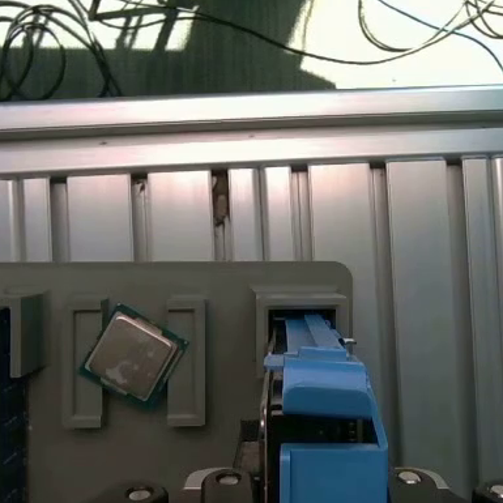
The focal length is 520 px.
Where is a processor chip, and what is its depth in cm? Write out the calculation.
Position in the image: (133, 358)
Opposite edges: (99, 336), (168, 377)
Span in the image = sqrt((168 - 99)^2 + (377 - 336)^2) = 80 px
Real span ≈ 3.6 cm
Depth = focal length * real span / span in the image = 520 * 3.6 / 80 = 23.4 cm
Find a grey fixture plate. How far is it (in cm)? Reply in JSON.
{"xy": [24, 282], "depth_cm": 24.2}
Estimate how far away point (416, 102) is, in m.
0.264
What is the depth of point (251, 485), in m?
0.105
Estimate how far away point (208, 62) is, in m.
1.108
